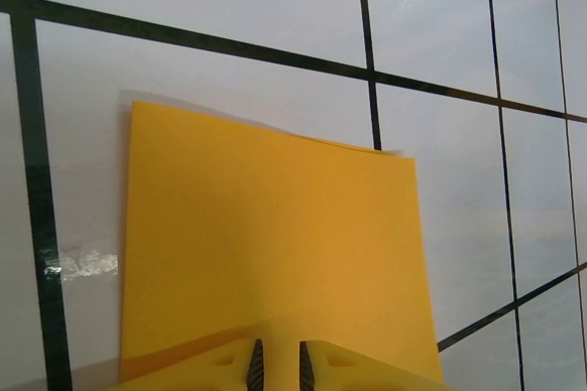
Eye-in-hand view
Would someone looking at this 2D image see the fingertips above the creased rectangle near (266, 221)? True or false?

False

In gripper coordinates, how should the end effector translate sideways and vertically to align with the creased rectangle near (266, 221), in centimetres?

Left: 0.4 centimetres, up: 2.4 centimetres

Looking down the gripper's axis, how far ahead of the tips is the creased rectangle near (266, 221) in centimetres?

2.3 centimetres

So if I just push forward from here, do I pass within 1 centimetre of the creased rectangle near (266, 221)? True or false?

False

